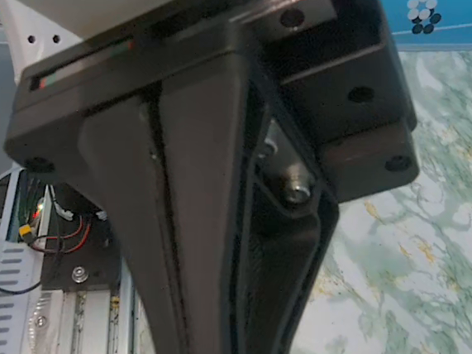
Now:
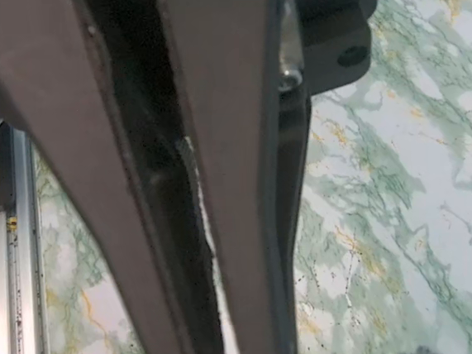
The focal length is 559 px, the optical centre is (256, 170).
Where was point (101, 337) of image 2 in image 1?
out of view
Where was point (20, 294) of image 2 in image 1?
out of view
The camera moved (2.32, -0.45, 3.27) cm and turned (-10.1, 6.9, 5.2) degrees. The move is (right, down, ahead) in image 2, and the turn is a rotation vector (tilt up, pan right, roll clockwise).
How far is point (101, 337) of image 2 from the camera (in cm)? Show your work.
In image 1: out of view, so can't triangulate
Depth by eye ≈ 42.3 cm
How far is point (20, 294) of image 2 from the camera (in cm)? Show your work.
In image 1: out of view, so can't triangulate
Depth by eye ≈ 43.5 cm
